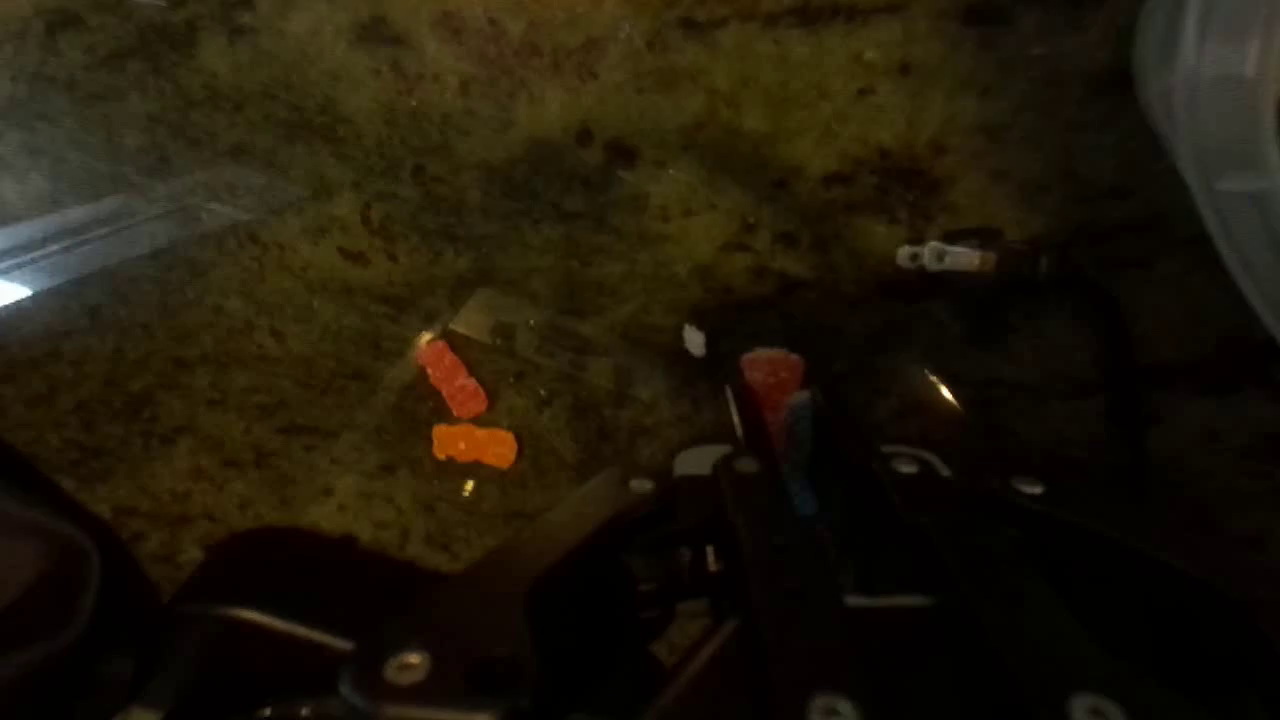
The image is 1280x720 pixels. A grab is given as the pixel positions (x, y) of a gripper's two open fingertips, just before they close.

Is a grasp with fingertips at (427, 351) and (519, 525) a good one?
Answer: No

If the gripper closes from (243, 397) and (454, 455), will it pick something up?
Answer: No

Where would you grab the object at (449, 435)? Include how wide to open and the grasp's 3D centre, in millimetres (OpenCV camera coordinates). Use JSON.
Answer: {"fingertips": [[383, 424], [572, 456]], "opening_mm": 67, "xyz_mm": [-58, 27, 257]}

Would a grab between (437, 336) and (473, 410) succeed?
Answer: No

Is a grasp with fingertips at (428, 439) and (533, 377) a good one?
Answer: No

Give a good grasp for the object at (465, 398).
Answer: [[416, 396], [498, 353]]

